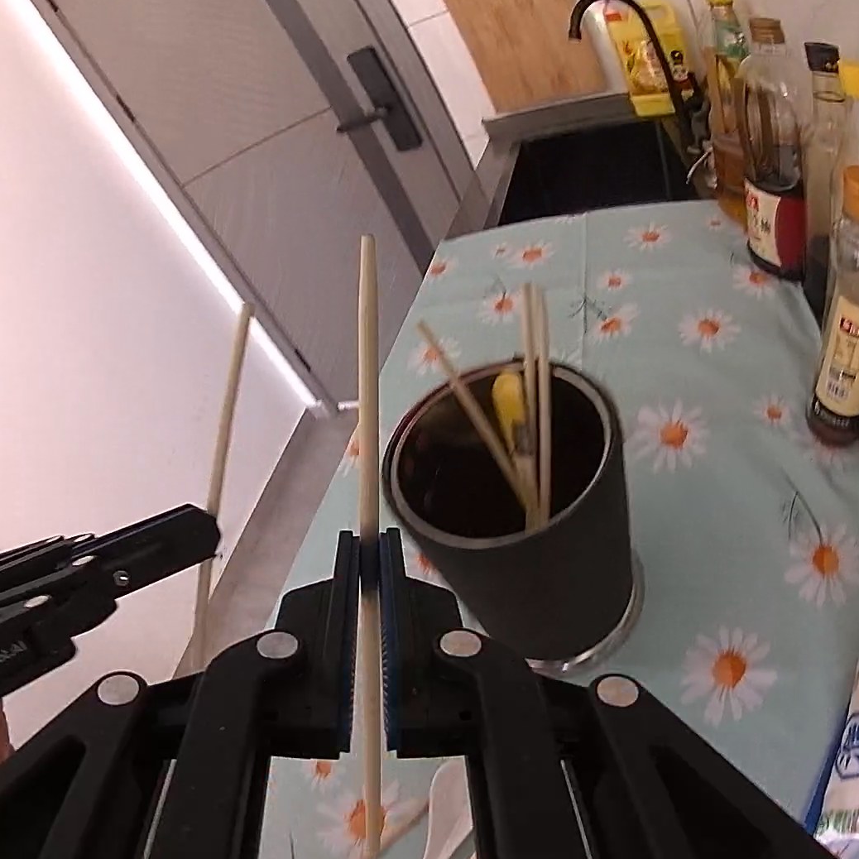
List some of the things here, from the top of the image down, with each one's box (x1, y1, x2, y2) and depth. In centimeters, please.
black sink: [498, 120, 698, 225], 87.1 cm
black cylindrical container: [382, 363, 634, 662], 20.0 cm

